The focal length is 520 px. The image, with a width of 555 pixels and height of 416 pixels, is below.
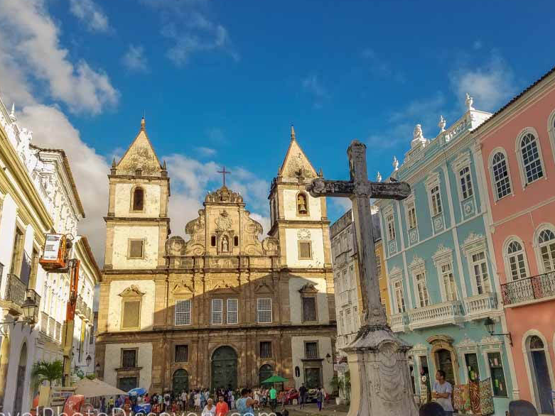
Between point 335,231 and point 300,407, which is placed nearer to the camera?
point 300,407

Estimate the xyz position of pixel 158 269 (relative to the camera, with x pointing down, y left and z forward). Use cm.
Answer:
(472, 911, 4005)

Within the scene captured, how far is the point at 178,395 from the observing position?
3733cm

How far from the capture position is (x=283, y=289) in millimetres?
41357

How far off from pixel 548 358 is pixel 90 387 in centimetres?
1699

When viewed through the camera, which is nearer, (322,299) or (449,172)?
(449,172)

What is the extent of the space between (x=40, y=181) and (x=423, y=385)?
1829cm

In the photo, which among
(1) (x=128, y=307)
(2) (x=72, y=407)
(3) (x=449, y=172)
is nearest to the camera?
(2) (x=72, y=407)

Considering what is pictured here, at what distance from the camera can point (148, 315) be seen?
39076 millimetres

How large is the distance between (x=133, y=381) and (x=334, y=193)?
3099cm

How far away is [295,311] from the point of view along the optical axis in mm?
41123

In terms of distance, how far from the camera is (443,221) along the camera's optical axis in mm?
21995

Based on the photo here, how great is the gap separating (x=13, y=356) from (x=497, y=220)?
17399mm

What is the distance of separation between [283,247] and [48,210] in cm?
2305

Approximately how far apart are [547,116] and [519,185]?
259cm

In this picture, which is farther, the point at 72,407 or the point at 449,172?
the point at 449,172

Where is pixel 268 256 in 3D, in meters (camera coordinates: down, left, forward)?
(3.96, 0.69, 42.23)

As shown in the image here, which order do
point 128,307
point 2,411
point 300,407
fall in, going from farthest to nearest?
point 128,307 → point 300,407 → point 2,411

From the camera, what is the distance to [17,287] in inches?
659

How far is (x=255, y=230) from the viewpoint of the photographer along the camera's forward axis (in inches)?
1715

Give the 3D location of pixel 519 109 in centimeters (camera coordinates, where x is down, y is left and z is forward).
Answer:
(-351, -865, 1815)

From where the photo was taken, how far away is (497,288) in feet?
61.7

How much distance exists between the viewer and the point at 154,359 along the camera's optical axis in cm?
3781
